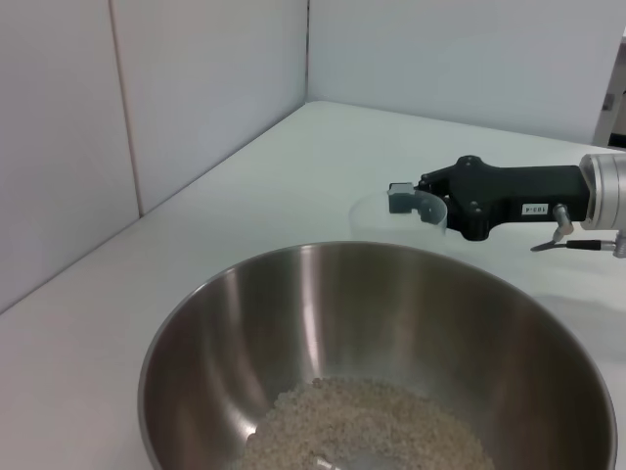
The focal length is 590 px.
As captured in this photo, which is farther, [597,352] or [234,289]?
[597,352]

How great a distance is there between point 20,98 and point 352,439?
1.070ft

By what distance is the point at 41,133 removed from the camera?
0.453 metres

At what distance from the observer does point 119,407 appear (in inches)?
15.25

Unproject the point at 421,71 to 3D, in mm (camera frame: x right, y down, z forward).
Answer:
(155, -225, 812)

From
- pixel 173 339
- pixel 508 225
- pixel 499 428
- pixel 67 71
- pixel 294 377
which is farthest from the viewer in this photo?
pixel 508 225

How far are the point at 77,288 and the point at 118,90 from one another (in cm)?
17.2

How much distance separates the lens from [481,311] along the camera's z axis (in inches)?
14.49

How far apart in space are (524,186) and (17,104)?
371 mm

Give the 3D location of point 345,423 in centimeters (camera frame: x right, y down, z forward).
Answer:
(2.4, 11.6, 37.3)

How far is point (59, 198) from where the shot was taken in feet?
1.598

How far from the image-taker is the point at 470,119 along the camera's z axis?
82.0 cm

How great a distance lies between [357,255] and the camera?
1.308ft

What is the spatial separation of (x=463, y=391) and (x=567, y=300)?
0.171 m

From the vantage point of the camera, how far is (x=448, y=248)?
554mm

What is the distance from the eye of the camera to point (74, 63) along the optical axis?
1.524ft

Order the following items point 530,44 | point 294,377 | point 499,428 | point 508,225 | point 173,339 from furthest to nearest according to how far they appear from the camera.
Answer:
point 530,44 > point 508,225 > point 294,377 > point 499,428 > point 173,339

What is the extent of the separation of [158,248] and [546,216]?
32.9 cm

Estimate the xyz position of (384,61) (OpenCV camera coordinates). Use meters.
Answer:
(0.108, -0.243, 0.825)

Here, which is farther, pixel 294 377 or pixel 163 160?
pixel 163 160

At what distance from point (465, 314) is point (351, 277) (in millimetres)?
77

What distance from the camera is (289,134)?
78.2 centimetres

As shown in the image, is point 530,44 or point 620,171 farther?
point 530,44
